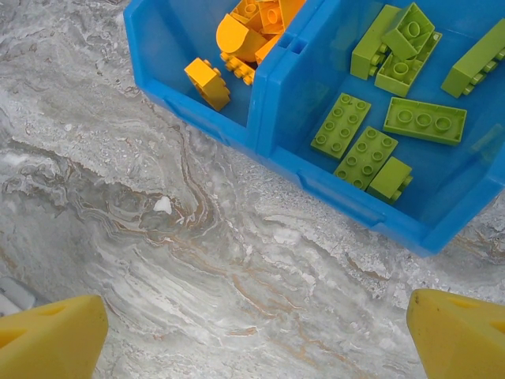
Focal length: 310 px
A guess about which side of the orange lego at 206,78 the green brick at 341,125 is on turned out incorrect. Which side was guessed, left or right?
left

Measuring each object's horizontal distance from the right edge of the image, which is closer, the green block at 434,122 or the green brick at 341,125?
the green block

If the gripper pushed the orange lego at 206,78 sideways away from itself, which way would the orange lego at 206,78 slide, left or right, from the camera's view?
left

